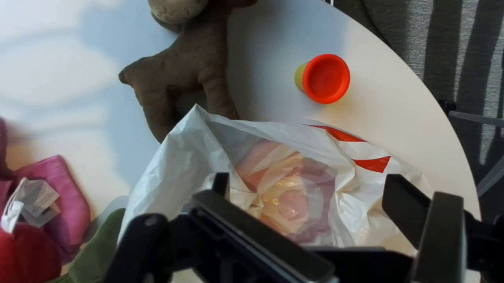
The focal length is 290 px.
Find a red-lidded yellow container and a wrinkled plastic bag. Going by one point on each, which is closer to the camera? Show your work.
Red-lidded yellow container: pixel (323, 78), depth ≈ 31.0 cm
Wrinkled plastic bag: pixel (183, 167), depth ≈ 27.7 cm
Comparison: 27.7 < 31.0
Closer: wrinkled plastic bag
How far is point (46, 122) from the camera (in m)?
0.32
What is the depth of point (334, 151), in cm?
29.1
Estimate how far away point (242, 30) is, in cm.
33.2
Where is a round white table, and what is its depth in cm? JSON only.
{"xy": [393, 94], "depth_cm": 38.2}
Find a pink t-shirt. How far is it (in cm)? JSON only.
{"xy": [71, 198], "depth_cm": 33.9}
